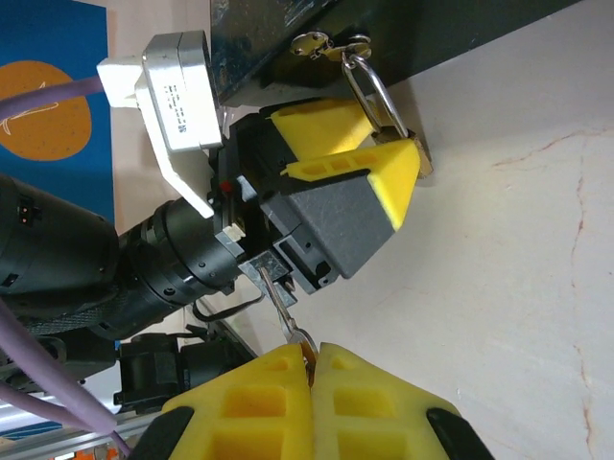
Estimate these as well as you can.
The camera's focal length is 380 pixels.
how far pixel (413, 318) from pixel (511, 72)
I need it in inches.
Looks like 5.4 inches.
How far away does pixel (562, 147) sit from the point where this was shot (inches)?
About 5.7 inches.
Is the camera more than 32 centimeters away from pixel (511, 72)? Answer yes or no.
No
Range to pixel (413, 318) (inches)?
8.7 inches or so.
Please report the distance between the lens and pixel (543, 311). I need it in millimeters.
It's 155 millimeters away.
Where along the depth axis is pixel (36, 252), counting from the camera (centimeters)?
Roughly 14.7 centimeters.
